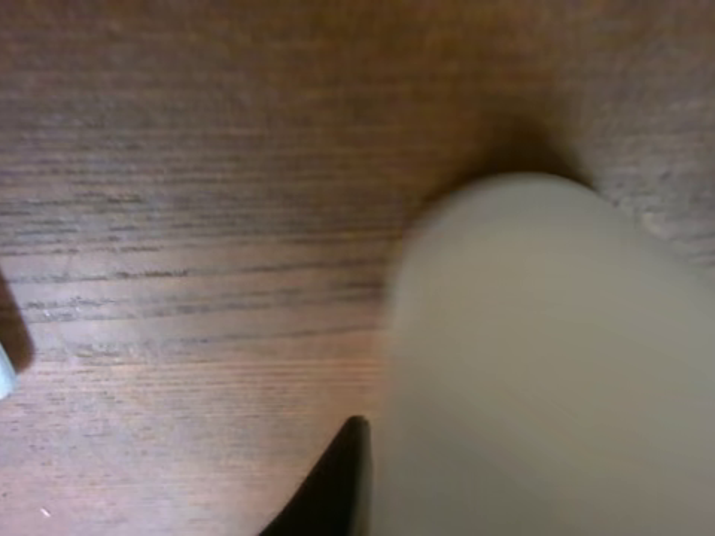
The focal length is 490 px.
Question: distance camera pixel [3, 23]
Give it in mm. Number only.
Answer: 91

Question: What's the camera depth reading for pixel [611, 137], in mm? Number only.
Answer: 99

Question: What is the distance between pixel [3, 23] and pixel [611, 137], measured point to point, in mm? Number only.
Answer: 118

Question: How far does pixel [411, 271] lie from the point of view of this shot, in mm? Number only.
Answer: 114

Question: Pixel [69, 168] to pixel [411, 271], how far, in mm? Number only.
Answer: 76

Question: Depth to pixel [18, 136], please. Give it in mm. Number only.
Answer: 103

